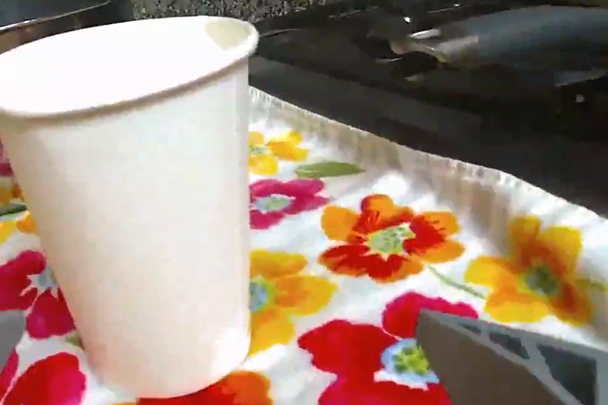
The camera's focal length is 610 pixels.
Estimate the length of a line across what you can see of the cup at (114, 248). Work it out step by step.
Actual span ≈ 12.1 cm
Endpoints: (114, 24), (114, 387)
Span in the image = 387 − 24 = 363 px
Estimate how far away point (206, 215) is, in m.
0.169
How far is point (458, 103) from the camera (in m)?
0.355
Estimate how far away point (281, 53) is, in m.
0.508
